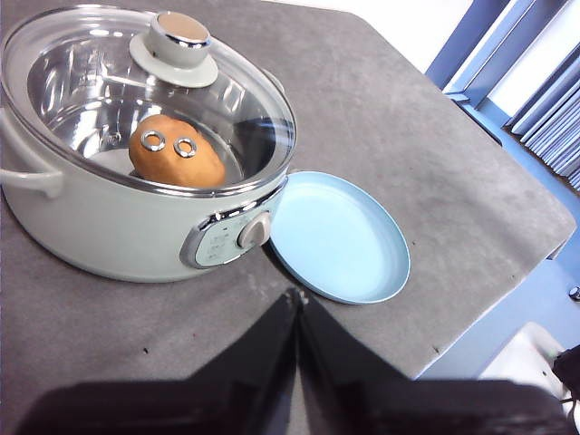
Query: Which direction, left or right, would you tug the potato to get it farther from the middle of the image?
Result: left
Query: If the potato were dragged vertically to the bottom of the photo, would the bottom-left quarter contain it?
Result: yes
